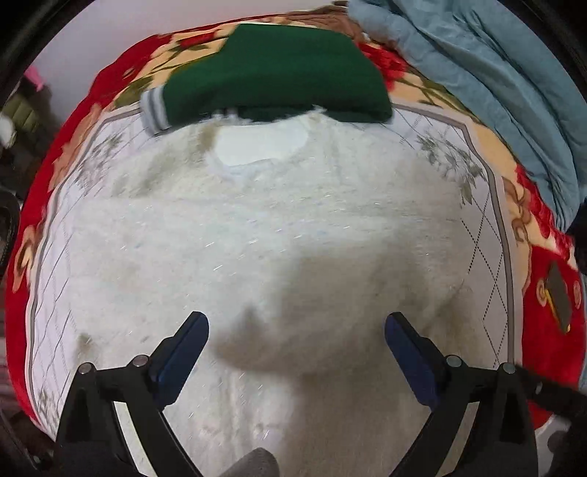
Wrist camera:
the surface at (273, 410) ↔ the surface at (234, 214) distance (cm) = 22.0
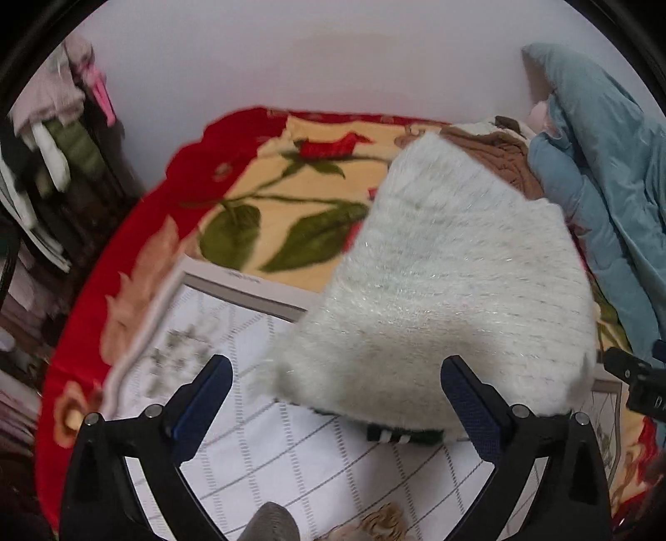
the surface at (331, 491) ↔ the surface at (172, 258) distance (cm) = 46.2
